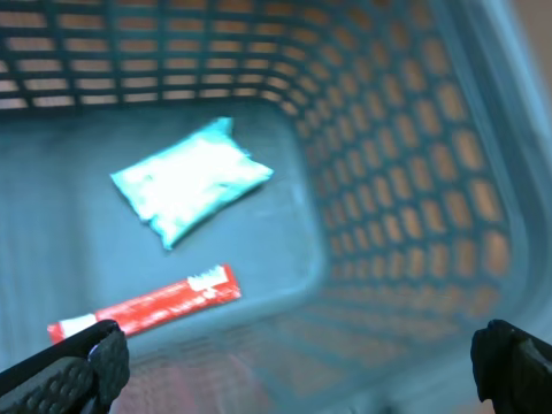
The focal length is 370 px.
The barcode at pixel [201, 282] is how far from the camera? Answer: Close to 348 millimetres.
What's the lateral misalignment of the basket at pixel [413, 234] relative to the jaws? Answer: 85 millimetres right or so.
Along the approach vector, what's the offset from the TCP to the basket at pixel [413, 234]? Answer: Approximately 184 millimetres.
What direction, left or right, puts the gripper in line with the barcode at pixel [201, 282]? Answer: Left, as far as I can tell.
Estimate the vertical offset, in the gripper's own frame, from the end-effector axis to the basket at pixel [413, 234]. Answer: The TCP, moving up or down in the tool frame to center on the basket at pixel [413, 234], needs to go 75 millimetres down.
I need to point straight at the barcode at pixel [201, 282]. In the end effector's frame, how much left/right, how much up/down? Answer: Move the gripper 97 millimetres left and 143 millimetres down.
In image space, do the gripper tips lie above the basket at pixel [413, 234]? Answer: No.
